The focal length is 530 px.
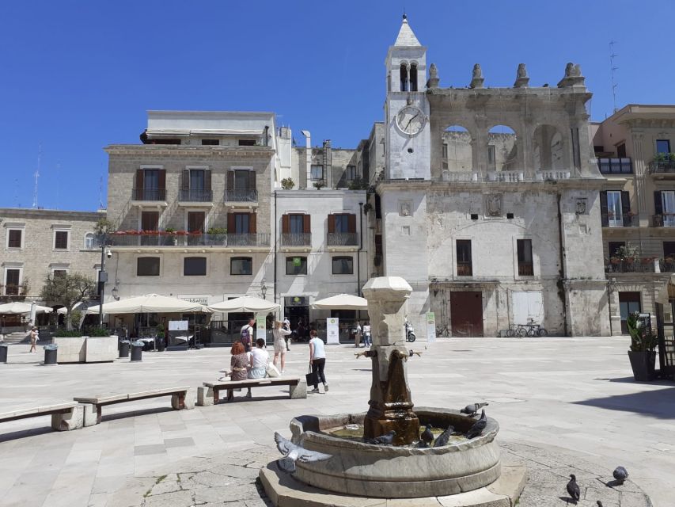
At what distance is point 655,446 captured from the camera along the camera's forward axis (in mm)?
6664

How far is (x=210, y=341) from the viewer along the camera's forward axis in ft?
95.2

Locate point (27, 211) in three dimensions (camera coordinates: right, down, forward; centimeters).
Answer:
(-2363, -322, 4009)

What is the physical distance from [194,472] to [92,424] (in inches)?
147

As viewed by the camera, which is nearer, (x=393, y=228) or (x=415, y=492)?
(x=415, y=492)

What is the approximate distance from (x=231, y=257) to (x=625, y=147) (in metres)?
28.8

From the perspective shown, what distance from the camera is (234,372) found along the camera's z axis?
10812mm

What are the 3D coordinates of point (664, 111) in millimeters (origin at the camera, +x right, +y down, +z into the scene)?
(22721, -9875, 36594)

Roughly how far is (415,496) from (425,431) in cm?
98

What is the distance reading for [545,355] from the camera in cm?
2070

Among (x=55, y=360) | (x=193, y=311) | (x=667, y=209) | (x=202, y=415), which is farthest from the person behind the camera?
(x=667, y=209)

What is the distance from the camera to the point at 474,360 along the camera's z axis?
62.7 feet

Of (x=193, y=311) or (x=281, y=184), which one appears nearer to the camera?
(x=193, y=311)

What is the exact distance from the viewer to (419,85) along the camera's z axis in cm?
3381

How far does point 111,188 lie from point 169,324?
11.3 meters

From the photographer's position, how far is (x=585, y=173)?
109 feet

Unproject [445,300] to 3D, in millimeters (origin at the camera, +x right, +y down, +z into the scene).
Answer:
(6642, 2885, 32250)

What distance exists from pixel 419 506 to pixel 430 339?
24.9 meters

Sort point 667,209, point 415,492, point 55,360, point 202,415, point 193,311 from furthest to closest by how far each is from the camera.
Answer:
point 667,209, point 193,311, point 55,360, point 202,415, point 415,492

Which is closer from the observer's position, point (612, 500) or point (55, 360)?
point (612, 500)

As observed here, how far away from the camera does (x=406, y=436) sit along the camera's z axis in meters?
5.60

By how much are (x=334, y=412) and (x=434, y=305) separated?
23846 mm

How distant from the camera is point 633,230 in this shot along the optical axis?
119ft
